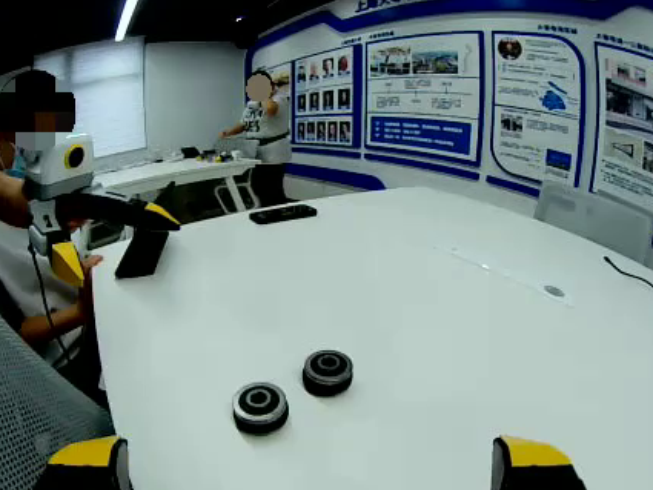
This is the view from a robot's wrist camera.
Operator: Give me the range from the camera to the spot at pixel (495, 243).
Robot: 657 mm
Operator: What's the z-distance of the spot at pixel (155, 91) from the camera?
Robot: 3468 mm
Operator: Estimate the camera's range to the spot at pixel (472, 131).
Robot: 2135 mm
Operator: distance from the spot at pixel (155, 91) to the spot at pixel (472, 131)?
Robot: 3682 mm
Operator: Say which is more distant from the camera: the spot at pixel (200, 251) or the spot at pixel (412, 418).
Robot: the spot at pixel (200, 251)
